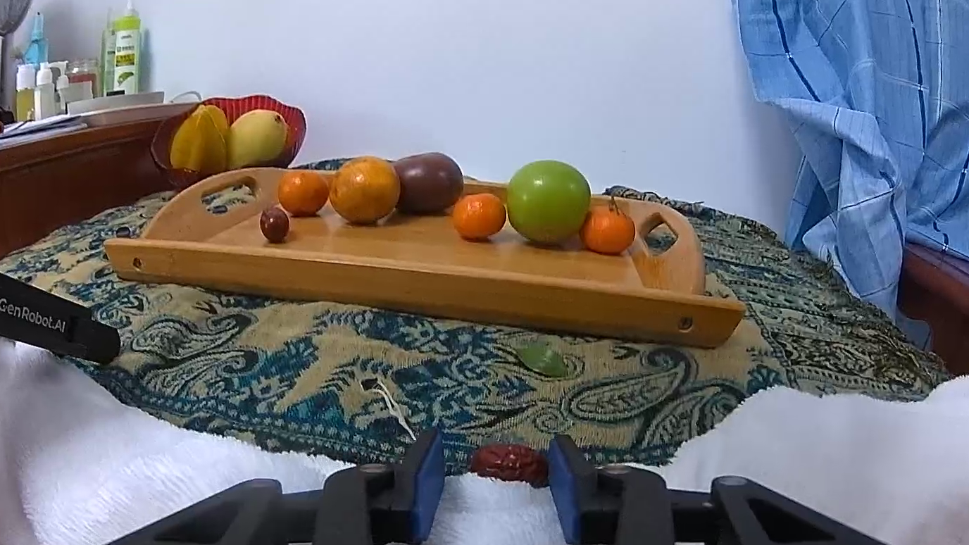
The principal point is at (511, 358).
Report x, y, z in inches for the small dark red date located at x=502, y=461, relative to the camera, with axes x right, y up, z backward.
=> (0.1, -1.8, -6.6)
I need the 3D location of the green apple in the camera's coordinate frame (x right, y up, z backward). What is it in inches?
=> (1.4, 3.3, -13.4)
